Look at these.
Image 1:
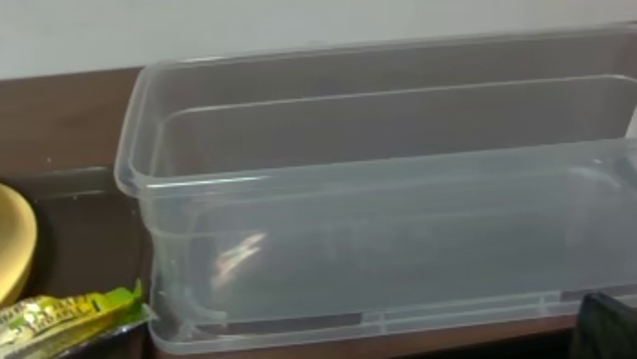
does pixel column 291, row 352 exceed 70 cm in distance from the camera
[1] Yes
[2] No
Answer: 2
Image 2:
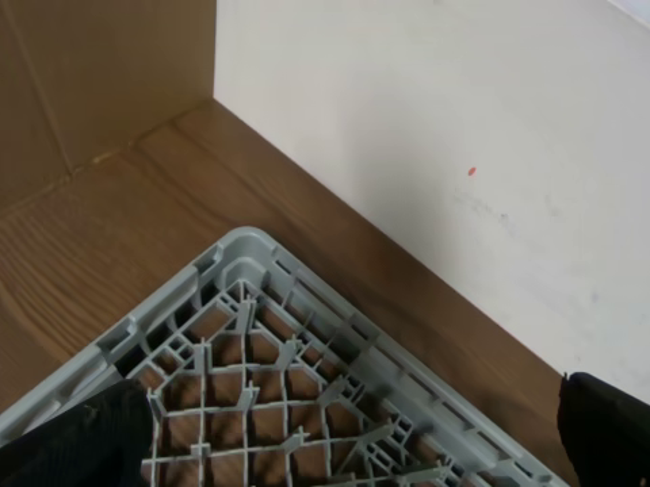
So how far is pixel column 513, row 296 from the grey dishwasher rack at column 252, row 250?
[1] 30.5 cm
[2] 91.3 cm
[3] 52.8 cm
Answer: 1
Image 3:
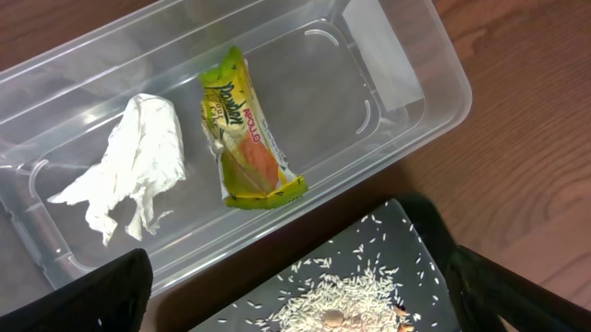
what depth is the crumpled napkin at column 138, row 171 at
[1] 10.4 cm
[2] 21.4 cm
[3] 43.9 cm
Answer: 2
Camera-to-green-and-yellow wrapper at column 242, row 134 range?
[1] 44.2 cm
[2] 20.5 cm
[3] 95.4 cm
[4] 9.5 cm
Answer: 2
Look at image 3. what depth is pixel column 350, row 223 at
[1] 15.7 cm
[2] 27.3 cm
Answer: 2
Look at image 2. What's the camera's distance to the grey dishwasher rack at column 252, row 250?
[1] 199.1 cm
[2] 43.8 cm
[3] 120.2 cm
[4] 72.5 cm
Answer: 2
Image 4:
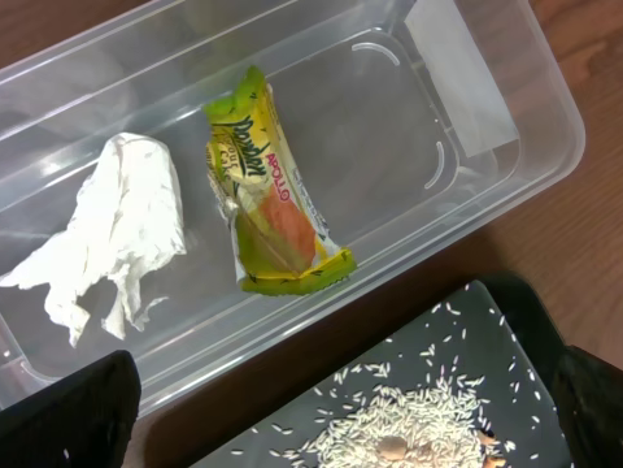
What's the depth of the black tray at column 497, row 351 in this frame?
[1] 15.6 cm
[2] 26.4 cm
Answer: 2
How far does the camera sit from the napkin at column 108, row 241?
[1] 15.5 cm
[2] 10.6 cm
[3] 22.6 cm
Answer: 3
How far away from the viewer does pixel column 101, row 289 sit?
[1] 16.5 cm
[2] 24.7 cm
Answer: 2
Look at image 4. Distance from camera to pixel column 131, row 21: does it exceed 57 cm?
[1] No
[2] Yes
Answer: 1
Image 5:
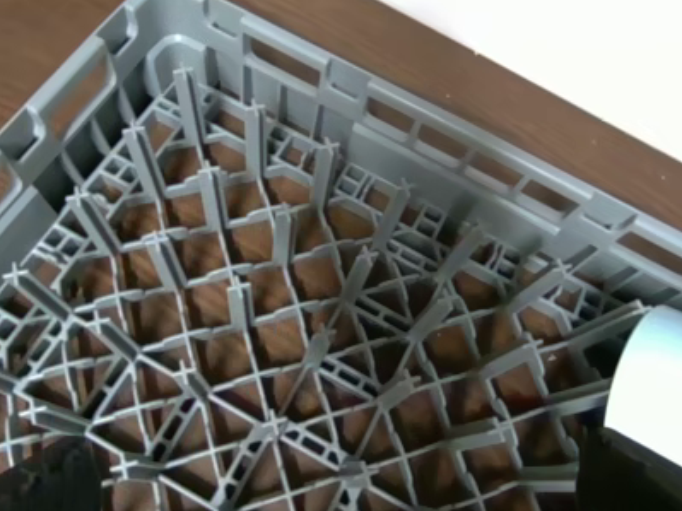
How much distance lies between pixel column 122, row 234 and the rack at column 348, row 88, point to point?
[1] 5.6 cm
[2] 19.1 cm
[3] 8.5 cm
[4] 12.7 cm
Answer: 2
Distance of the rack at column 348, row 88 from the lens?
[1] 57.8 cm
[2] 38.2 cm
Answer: 2
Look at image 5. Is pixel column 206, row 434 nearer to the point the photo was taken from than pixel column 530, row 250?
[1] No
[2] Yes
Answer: 2
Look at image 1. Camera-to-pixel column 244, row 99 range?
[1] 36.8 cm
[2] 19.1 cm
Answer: 1
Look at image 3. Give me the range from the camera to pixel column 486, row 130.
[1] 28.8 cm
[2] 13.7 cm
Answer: 1
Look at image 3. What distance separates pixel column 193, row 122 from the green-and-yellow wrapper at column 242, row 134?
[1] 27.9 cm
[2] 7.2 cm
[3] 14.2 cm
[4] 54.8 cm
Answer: 2
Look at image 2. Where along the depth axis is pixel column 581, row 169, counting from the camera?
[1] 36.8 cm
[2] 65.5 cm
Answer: 1
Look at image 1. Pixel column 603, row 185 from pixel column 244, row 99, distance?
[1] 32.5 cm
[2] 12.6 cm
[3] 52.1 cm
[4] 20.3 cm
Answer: 4
